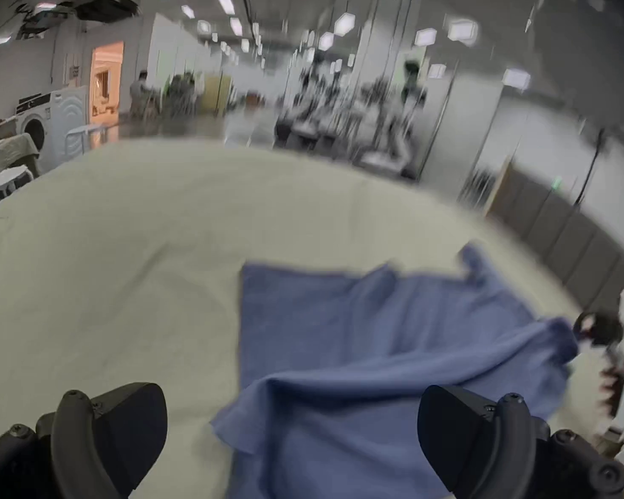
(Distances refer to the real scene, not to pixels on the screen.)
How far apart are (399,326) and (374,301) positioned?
0.046 m

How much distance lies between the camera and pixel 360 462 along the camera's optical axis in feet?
0.429

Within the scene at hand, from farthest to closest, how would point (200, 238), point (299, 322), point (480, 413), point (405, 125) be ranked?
point (405, 125)
point (200, 238)
point (299, 322)
point (480, 413)

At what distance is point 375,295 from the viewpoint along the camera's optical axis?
11.85 inches

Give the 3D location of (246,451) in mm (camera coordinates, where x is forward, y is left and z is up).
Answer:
(118, 41, -134)

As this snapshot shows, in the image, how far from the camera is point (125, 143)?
0.712 meters

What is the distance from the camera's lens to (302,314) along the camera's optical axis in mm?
246

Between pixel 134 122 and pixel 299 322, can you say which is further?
pixel 134 122

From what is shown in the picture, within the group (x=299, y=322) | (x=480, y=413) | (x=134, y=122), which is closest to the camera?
(x=480, y=413)

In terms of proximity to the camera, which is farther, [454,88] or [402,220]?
[454,88]

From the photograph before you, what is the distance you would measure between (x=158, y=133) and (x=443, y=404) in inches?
191.26

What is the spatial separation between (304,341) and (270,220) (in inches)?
9.41

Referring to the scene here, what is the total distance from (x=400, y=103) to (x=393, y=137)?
0.400 m

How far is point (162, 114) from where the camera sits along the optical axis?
4858 millimetres

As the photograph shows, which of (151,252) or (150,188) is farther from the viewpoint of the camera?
(150,188)

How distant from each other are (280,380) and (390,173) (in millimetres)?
2688

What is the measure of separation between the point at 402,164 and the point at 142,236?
2836 mm

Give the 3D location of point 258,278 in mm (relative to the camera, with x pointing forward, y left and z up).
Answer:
(273, 62, -33)

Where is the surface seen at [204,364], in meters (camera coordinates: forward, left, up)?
(0.169, 0.088, -0.093)

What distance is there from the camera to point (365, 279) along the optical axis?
0.326 m

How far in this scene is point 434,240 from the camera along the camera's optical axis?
57.2 cm

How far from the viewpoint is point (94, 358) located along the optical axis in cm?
13.0

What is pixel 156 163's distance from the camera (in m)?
0.539
